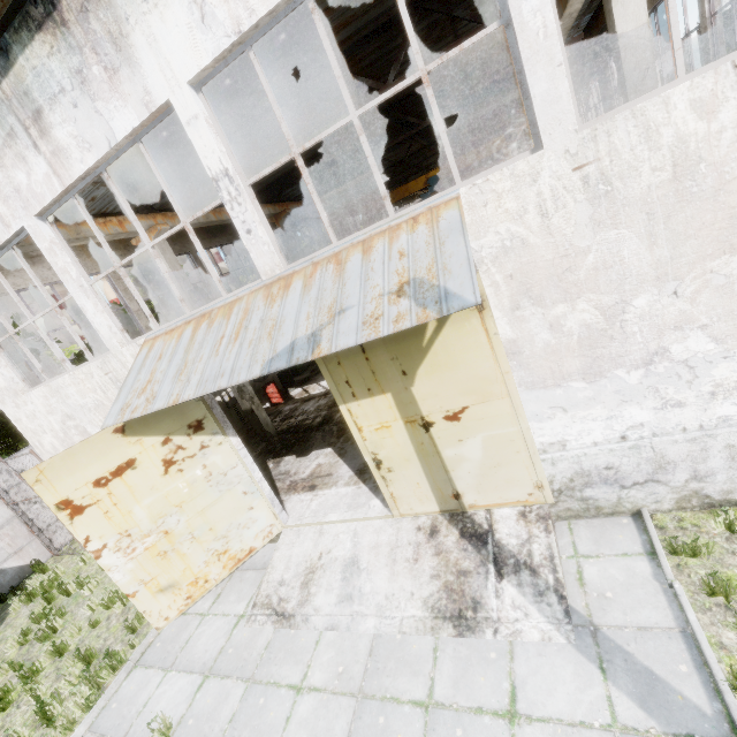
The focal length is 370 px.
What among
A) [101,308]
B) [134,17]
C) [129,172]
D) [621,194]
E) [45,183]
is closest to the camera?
[621,194]

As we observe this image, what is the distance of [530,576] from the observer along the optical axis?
5301mm

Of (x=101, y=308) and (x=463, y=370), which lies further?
(x=101, y=308)

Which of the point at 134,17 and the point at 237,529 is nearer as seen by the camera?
the point at 134,17

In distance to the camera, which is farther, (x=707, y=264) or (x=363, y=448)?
(x=363, y=448)

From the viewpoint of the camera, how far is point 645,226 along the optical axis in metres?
4.09

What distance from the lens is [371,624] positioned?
580 cm

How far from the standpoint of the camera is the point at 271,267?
18.5 ft

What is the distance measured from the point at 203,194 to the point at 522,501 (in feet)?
56.1

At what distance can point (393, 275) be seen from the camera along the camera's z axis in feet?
13.7

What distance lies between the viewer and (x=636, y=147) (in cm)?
383

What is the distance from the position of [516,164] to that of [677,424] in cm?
397

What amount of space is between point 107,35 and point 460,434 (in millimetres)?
7415

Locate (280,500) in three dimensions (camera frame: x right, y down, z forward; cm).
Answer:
(-226, 339, 947)

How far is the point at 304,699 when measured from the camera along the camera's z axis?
17.1 ft

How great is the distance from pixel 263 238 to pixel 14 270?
980 centimetres

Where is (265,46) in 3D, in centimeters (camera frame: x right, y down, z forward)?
(-238, -742, 850)

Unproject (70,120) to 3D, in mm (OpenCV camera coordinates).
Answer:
(-4468, -3725, 5531)

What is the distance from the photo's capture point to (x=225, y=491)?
756 centimetres

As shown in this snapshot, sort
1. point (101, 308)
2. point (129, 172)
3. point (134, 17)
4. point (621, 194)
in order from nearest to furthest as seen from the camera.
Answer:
point (621, 194), point (134, 17), point (101, 308), point (129, 172)

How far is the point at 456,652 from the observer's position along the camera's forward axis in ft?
16.3

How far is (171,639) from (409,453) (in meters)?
6.11

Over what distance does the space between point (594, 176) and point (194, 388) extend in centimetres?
552
